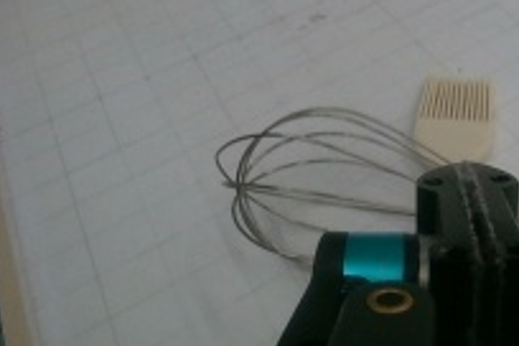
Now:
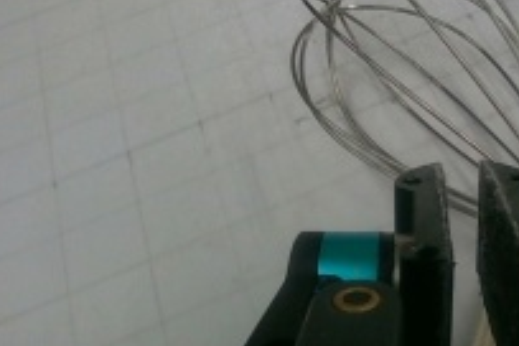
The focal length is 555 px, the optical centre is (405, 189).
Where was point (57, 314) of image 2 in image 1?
[167, 134]
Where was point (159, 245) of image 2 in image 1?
[225, 94]
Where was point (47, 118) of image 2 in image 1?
[134, 47]
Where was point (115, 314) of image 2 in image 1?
[205, 128]
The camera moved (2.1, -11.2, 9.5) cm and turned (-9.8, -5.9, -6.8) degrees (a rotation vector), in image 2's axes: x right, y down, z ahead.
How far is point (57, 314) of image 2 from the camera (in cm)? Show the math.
Match in image 1: (167, 134)
Lens distortion: small
Without the rotation = (167, 134) rotated by (9.8, 5.9, 6.8) degrees = (239, 15)
Disparity in y = 15 − 314 = -299 px
Pixels from centre = 15 − 189 = -174 px
Depth = (focal length × move down − pixels from centre × move ahead) / disparity = (555 × (-11.2) − (-174) × 9.5) / (-299) = (-6216 − (-1653)) / (-299) = -4563 / (-299) = 15.3 cm
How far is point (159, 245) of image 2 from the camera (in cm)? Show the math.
Match in image 1: (225, 94)
Lens distortion: small
Without the rotation = (225, 94) rotated by (9.8, 5.9, 6.8) degrees = (298, -22)
Disparity in y = -22 − 245 = -267 px
Pixels from centre = -22 − 189 = -211 px
Depth = (focal length × move down − pixels from centre × move ahead) / disparity = (555 × (-11.2) − (-211) × 9.5) / (-267) = (-6216 − (-2004.5)) / (-267) = -4211.5 / (-267) = 15.8 cm
